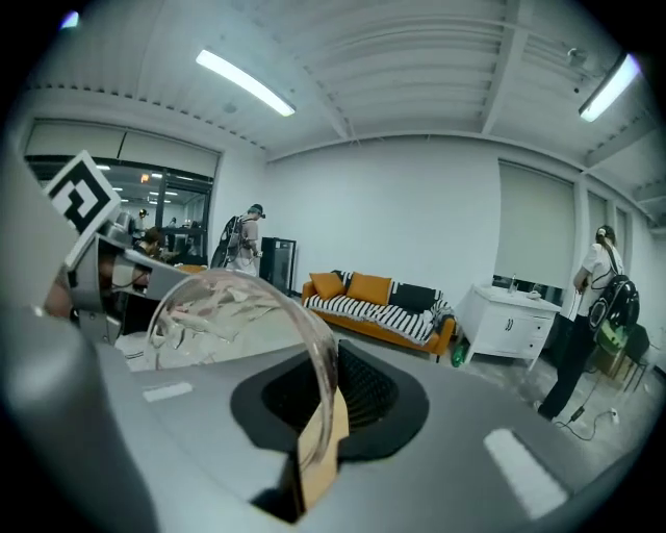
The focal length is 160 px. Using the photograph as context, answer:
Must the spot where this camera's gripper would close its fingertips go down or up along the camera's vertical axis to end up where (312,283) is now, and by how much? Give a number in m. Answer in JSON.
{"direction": "down", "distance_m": 0.217}

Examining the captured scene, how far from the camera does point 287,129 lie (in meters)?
2.042

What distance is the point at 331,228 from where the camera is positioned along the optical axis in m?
2.370

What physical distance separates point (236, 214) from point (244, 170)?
2.874 ft

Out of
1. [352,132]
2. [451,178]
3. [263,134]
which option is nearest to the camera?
[451,178]

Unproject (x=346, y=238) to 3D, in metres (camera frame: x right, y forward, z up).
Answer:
(0.156, 2.271, 0.342)

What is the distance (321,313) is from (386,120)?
2659 mm

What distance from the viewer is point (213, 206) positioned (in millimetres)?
2266

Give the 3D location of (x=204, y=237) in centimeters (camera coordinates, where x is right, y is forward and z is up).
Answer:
(-245.1, 243.3, 45.8)

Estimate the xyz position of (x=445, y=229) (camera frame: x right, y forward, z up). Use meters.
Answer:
(1.322, 1.637, 0.392)

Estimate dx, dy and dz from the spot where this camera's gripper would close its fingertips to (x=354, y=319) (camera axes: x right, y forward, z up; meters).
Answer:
(0.206, 1.474, -0.540)

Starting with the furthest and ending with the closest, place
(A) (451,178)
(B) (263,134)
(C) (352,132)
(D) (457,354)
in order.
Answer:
(B) (263,134), (C) (352,132), (A) (451,178), (D) (457,354)

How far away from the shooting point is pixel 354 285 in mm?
2011

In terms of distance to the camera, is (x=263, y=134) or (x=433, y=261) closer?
(x=433, y=261)

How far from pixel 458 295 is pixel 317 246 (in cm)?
210.0

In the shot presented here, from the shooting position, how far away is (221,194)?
89.96 inches

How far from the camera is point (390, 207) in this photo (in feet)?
6.338

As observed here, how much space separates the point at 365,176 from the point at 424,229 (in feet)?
3.563

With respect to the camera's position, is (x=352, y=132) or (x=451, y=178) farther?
(x=352, y=132)

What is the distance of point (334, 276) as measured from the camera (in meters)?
2.143

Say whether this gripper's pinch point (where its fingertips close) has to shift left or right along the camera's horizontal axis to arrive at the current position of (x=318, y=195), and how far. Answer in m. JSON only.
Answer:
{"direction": "left", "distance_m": 0.258}

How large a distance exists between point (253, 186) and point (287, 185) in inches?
29.09

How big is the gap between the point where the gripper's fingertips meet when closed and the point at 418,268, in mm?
2017

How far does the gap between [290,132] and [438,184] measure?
2404mm

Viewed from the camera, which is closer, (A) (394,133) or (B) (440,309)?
(B) (440,309)

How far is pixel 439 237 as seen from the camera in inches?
66.14

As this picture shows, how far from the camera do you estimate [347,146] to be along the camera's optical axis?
2.133 meters
